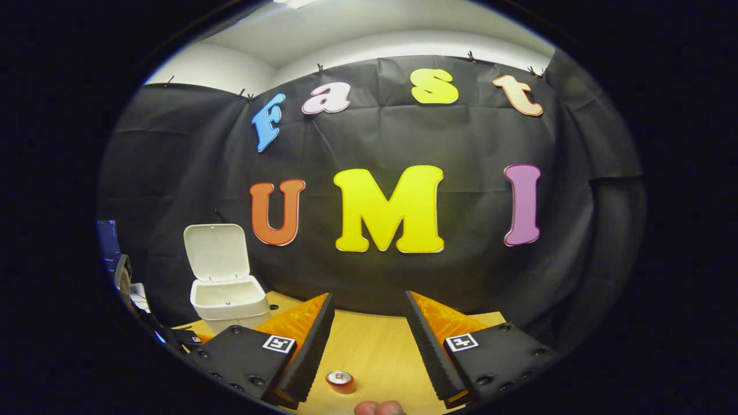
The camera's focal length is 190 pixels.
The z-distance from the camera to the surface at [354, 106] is 64.3 cm.
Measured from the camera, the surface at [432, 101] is 57.0 cm away.
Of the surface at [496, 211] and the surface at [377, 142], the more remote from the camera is the surface at [377, 142].
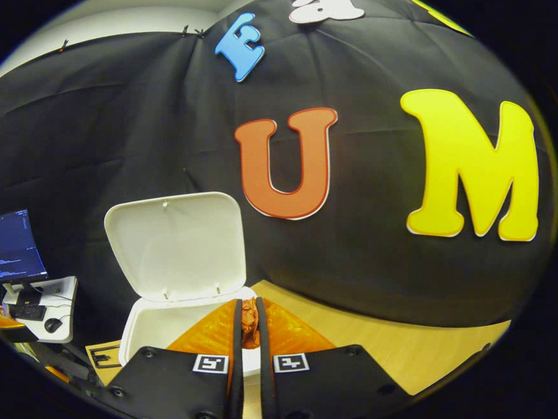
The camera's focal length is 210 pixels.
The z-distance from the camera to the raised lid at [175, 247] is 26.1 cm.
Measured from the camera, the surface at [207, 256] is 28.9 cm away.
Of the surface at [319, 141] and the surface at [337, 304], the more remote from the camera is the surface at [337, 304].
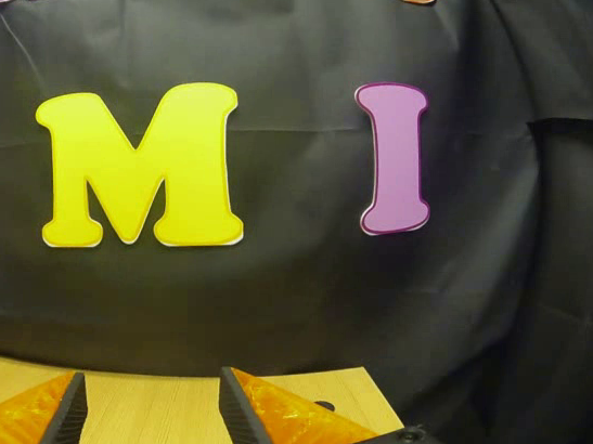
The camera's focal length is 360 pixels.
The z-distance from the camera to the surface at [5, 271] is 49.1 cm.
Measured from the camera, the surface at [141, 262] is 56.4 cm away.
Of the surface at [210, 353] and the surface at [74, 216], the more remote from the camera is the surface at [210, 353].
